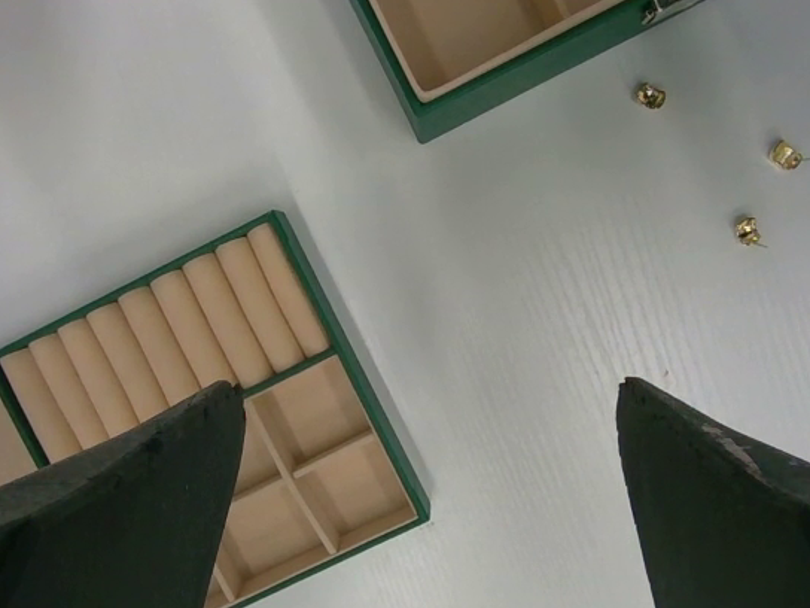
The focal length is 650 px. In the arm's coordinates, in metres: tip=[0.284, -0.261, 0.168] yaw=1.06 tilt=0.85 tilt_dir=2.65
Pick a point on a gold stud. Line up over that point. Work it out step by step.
Gold stud: pixel (651, 97)
Going straight down, the gripper lands at: (436, 343)
Error right in the picture ≈ 0.099 m
Error up in the picture ≈ 0.112 m
Picture right, in the arm's axes = (cos(yaw), sin(yaw)) = (cos(1.06), sin(1.06)) = (0.489, 0.872)
Picture up, in the arm's axes = (-sin(yaw), cos(yaw)) = (-0.872, 0.489)
Move = error right × picture right + error up × picture up = 0.099 × (0.489, 0.872) + 0.112 × (-0.872, 0.489) = (-0.049, 0.141) m
New position = tip + move = (0.284, -0.261) + (-0.049, 0.141) = (0.235, -0.120) m
Distance to move = √((-0.049)² + 0.141²) = 0.149 m
Lined up already (within 0.02 m)? 0.149 ≥ 0.02, so no
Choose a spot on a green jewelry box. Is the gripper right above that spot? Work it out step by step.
Green jewelry box: pixel (222, 316)
Going straight down, the gripper lands at: (436, 343)
Error right in the picture ≈ -0.095 m
Error up in the picture ≈ 0.013 m
Picture right, in the arm's axes = (cos(yaw), sin(yaw)) = (cos(1.06), sin(1.06)) = (0.489, 0.872)
Picture up, in the arm's axes = (-sin(yaw), cos(yaw)) = (-0.872, 0.489)
Move = error right × picture right + error up × picture up = -0.095 × (0.489, 0.872) + 0.013 × (-0.872, 0.489) = (-0.058, -0.076) m
New position = tip + move = (0.284, -0.261) + (-0.058, -0.076) = (0.226, -0.337) m
Distance to move = √((-0.058)² + (-0.076)²) = 0.096 m
Lined up (within 0.02 m)? 0.096 ≥ 0.02, so no
